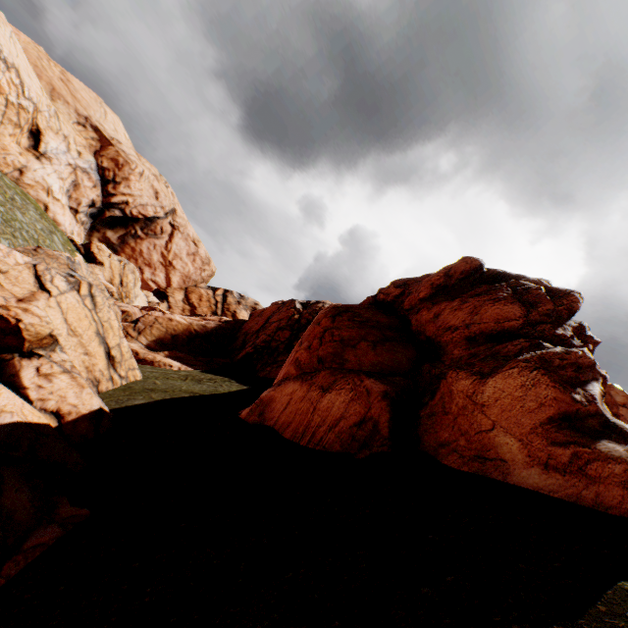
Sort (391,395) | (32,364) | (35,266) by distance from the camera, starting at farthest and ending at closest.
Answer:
(35,266), (32,364), (391,395)

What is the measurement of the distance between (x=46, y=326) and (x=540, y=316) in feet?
60.4

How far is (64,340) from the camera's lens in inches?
563

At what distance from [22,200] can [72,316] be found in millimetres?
27140

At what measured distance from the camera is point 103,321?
57.8 feet

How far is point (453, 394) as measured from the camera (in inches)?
309

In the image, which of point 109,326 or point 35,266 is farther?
point 109,326

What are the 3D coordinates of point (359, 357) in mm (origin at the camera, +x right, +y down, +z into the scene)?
(1729, 1655, 11898)

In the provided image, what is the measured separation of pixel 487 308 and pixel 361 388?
449 cm

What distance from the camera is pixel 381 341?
39.2 feet

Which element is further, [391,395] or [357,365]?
[357,365]

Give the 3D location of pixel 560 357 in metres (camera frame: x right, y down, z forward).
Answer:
(5.30, 0.94, 6.74)

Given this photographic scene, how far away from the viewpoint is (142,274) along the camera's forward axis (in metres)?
54.6

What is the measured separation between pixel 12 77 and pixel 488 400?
49.2m

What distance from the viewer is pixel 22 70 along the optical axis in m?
32.3

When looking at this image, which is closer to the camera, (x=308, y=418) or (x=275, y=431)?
(x=308, y=418)

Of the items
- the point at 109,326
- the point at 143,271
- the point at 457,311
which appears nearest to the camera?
the point at 457,311

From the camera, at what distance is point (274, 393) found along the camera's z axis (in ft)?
40.0

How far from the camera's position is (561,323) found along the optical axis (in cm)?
923

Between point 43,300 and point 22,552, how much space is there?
11.0m

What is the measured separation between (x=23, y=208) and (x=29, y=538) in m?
36.2

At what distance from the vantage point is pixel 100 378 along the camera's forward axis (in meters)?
16.6

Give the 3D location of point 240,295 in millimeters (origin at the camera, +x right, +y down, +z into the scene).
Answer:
(-16704, -4148, 71750)
